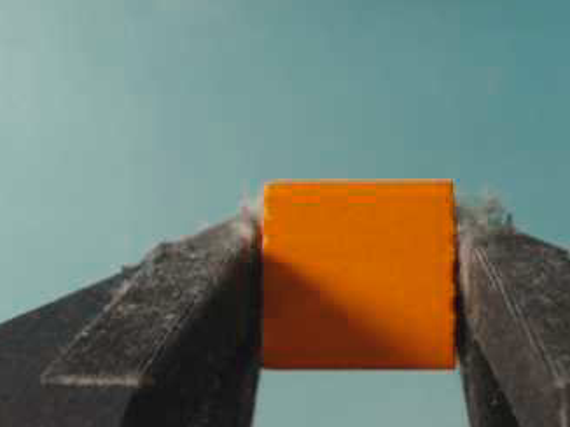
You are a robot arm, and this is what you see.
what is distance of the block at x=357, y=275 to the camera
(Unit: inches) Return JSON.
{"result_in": 5.4}
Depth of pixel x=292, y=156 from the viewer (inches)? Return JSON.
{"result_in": 14.2}
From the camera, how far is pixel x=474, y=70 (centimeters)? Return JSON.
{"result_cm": 35.3}
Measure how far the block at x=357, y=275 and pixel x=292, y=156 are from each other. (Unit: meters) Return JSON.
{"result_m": 0.225}
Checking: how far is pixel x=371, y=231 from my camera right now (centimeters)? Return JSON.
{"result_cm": 13.8}
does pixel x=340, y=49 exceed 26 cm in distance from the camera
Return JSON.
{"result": true}
